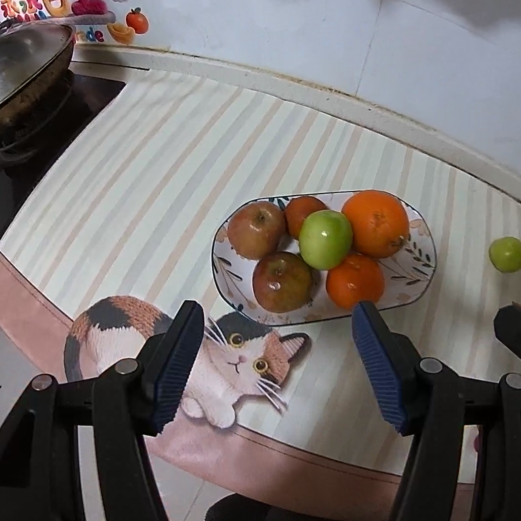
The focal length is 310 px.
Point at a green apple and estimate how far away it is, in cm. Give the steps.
Location: (325, 236)
Edges: (325, 210), (325, 269)
Size in the image = 269 - 210 = 59 px
Physical size: about 5.9 cm
Depth = focal length * physical size / size in the image = 310 * 5.9 / 59 = 31.0 cm
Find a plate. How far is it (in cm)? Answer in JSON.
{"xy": [408, 272], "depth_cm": 35.9}
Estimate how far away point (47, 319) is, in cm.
31.2
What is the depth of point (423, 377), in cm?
6.7
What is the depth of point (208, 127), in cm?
47.2
